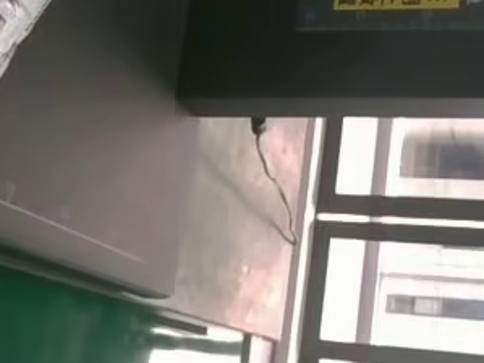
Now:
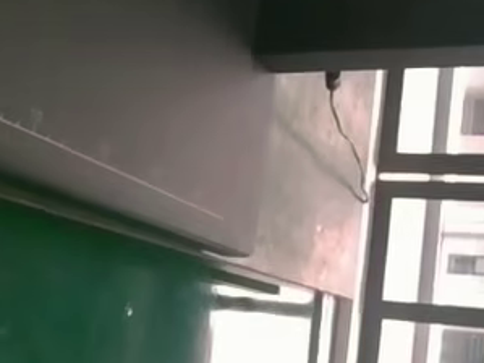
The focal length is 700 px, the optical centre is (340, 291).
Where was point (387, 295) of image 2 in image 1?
[325, 335]
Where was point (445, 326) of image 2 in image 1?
out of view
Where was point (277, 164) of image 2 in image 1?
[202, 206]
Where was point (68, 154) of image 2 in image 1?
out of view
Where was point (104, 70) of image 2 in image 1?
[16, 112]
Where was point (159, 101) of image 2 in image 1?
[75, 143]
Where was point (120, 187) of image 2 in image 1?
[31, 228]
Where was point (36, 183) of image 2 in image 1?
out of view
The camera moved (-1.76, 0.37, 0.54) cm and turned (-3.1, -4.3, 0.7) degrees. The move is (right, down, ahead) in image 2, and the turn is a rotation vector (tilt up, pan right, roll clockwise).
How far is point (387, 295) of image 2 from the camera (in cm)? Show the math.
Match in image 1: (325, 335)
Lens distortion: small
With the camera's turn undone = (325, 335) rotated by (3.1, 4.3, -0.7) degrees = (378, 297)
Shift in x = 378 - 387 = -9 px, too small to triangulate
Depth ≈ 178.1 cm
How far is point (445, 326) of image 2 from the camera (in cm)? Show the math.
Match in image 1: out of view, so can't triangulate
Depth ≈ 171.9 cm
